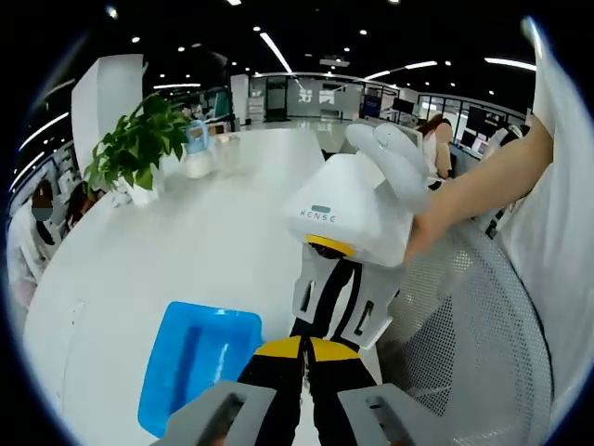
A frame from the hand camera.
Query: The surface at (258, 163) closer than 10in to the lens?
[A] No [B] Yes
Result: A
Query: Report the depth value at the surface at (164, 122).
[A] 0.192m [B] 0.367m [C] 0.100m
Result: B
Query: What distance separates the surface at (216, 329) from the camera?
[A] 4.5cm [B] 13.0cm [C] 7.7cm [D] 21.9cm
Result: D
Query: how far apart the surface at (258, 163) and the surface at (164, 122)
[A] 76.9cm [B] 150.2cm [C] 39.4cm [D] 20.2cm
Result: C
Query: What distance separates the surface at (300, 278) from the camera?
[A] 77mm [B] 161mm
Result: B
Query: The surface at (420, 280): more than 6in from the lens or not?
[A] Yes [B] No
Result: A
